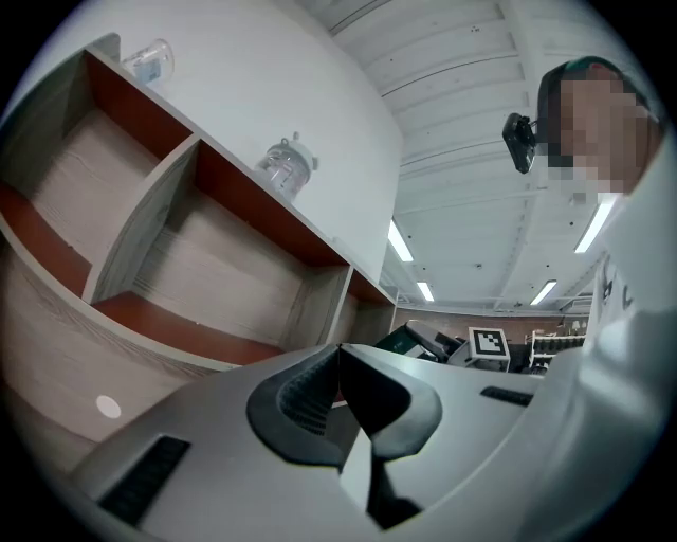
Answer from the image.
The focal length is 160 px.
proximity winner pixel 317,144 vs pixel 339,177:
pixel 317,144
depth at pixel 226,163 (centimeters):
14.5
pixel 343,224 vs pixel 459,240 closest:
pixel 343,224
line length pixel 343,224 to pixel 263,186 (centimeters):
32.7
measured depth of pixel 422,297 (centimeters):
461.4
pixel 263,186 observed depth (centimeters):
17.6
distance between pixel 339,177 and pixel 226,163 (centimeters):
38.9
3D distance between pixel 459,240 and pixel 317,144 (centimeters):
261.6
